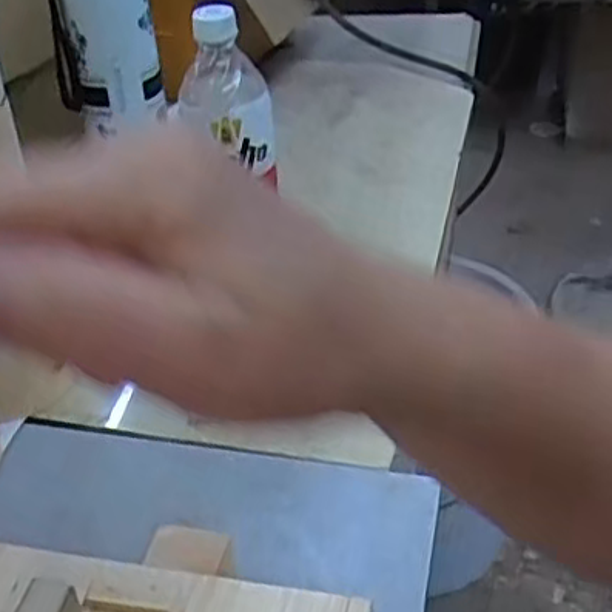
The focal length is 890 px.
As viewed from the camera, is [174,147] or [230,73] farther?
[230,73]

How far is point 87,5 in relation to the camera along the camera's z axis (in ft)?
2.203

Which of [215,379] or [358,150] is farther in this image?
[358,150]

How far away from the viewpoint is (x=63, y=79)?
28.17 inches

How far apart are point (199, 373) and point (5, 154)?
355 millimetres

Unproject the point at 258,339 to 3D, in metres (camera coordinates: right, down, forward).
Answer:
(-0.009, 0.006, 0.168)

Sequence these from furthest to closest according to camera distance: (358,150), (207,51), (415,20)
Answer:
1. (415,20)
2. (358,150)
3. (207,51)

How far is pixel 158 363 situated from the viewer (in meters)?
0.164

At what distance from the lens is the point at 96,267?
0.539 ft

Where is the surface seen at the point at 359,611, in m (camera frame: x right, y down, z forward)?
(0.024, 0.136, 0.407)

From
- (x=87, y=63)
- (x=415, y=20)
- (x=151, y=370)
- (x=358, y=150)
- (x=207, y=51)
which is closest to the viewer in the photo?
(x=151, y=370)

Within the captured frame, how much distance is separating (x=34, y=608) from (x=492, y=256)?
1795 millimetres

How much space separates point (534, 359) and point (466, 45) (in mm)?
905

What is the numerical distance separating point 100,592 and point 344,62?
681mm

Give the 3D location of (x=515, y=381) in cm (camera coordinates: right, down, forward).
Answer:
(5.3, 1.9, 22.9)

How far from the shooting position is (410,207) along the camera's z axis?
2.368 feet

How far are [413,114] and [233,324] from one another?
706 mm

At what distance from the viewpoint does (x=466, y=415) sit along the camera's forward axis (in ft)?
0.705

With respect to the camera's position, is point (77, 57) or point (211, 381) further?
point (77, 57)

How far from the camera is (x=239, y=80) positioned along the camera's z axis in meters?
0.623

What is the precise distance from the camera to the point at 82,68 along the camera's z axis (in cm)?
70.3

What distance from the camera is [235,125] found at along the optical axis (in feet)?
2.035

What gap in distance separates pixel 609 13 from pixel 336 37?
1.302 metres
